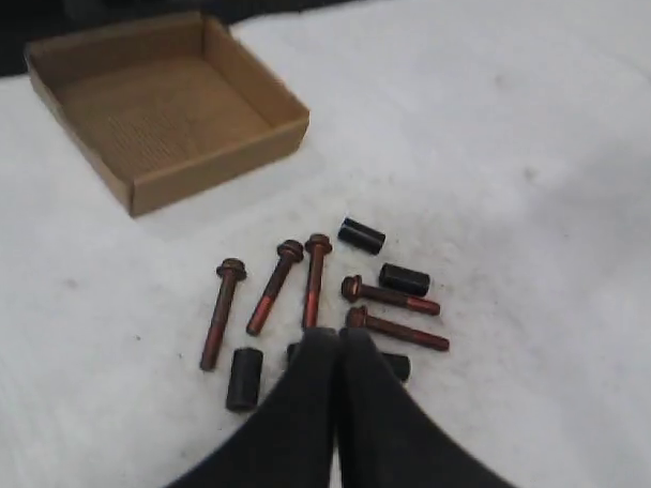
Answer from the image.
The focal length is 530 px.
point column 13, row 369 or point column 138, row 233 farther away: Point column 138, row 233
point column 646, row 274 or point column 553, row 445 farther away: Point column 646, row 274
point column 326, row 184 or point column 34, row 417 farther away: Point column 326, row 184
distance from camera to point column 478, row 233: 44.8 centimeters
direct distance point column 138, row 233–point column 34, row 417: 12.8 centimeters
